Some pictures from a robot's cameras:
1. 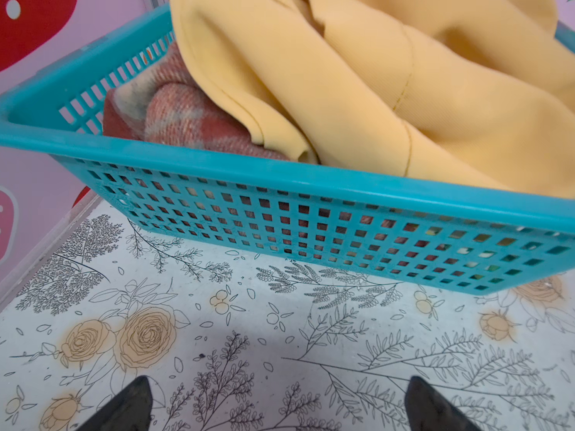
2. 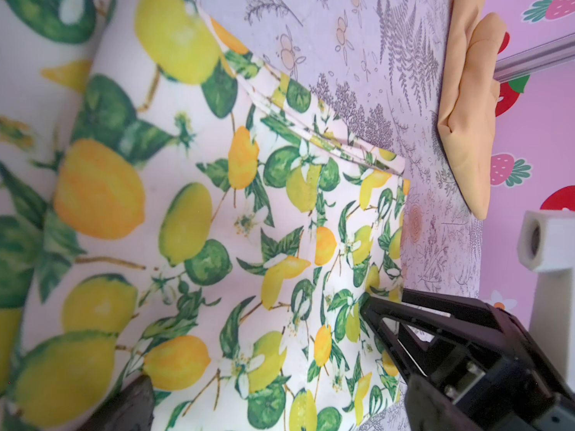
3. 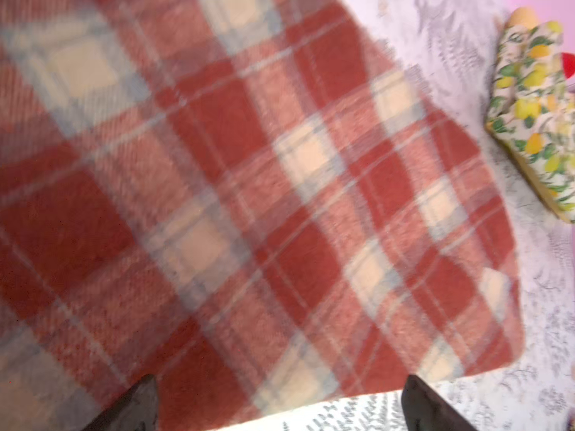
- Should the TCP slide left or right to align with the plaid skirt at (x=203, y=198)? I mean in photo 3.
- left
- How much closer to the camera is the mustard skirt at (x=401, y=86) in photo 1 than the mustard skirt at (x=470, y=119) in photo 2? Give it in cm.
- 18.7 centimetres
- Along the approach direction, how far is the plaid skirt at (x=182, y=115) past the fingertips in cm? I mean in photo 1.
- 7.2 centimetres
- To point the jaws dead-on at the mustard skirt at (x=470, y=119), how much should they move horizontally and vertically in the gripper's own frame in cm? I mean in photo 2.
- right: 22.3 centimetres, up: 7.2 centimetres
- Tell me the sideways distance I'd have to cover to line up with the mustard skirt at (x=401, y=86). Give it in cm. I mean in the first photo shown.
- right: 5.4 centimetres
